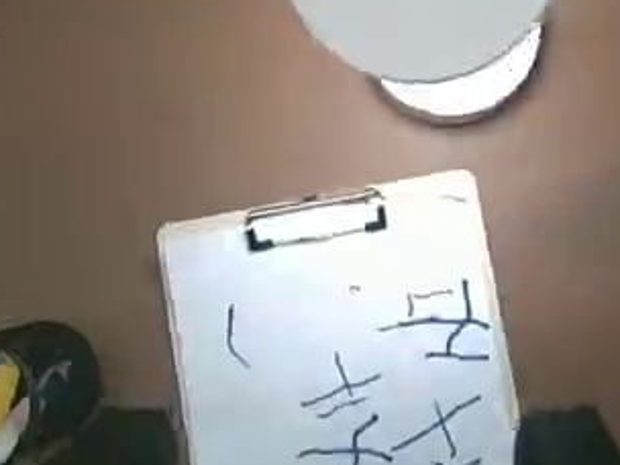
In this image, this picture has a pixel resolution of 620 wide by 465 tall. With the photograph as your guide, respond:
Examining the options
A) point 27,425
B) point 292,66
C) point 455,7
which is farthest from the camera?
point 292,66

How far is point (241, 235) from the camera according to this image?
1.799 ft

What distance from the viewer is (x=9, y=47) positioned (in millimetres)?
586

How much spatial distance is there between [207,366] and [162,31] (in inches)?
9.30

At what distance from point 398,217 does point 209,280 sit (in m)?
0.136

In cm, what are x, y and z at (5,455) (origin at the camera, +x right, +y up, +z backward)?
(-16.4, -12.1, -45.9)

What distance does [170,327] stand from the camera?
1.831 feet

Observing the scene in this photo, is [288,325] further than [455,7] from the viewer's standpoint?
Yes

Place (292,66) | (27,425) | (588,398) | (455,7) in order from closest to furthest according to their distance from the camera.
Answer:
(455,7)
(27,425)
(588,398)
(292,66)

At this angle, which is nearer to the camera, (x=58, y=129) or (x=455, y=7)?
(x=455, y=7)

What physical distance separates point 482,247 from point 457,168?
57 millimetres

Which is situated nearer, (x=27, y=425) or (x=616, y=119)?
(x=27, y=425)

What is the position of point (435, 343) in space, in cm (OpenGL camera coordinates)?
(8.5, -7.4, -52.8)

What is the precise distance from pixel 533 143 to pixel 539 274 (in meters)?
0.089

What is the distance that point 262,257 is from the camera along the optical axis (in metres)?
0.546

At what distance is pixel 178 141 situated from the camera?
22.18 inches

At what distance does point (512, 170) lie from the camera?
524 millimetres

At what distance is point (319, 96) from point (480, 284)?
17.0cm

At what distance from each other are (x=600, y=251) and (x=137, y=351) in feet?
1.056

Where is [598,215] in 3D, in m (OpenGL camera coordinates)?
(0.194, 0.011, -0.514)

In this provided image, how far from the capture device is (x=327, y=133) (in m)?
0.546

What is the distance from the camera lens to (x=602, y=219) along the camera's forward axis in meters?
0.513

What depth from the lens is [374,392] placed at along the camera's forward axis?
0.534 m
